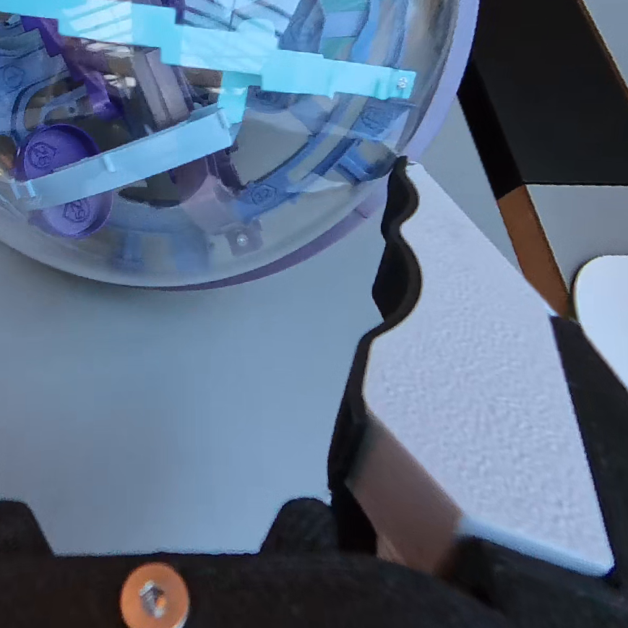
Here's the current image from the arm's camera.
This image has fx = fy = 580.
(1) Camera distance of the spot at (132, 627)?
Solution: I'd say 0.054 metres.
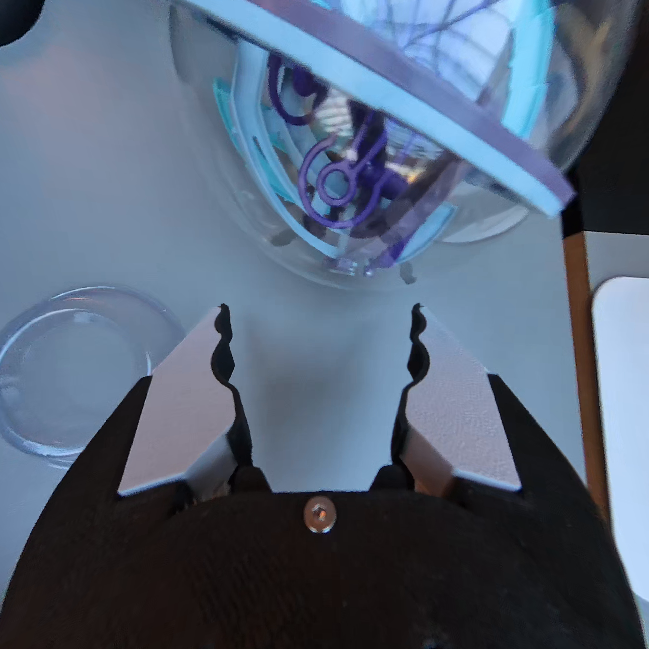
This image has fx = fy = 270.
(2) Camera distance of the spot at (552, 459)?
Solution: I'd say 0.063 metres.
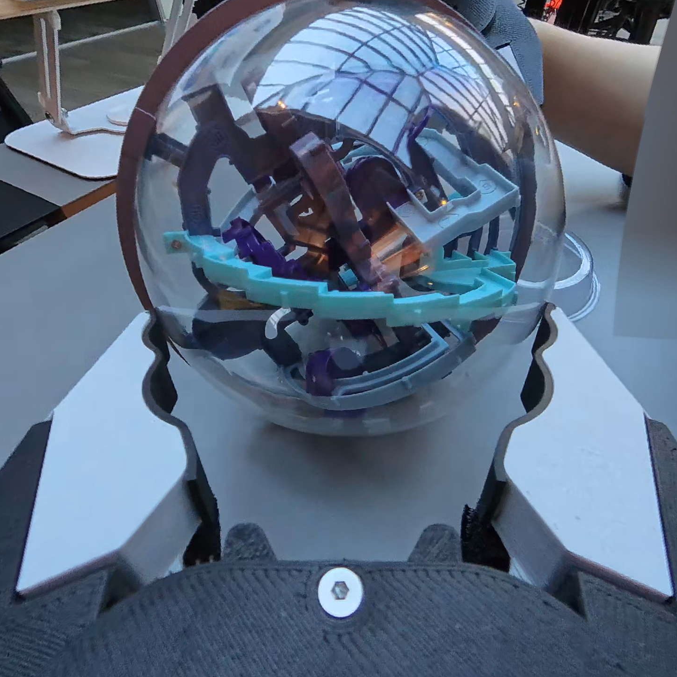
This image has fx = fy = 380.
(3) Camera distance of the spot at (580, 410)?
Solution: I'd say 0.081 metres.
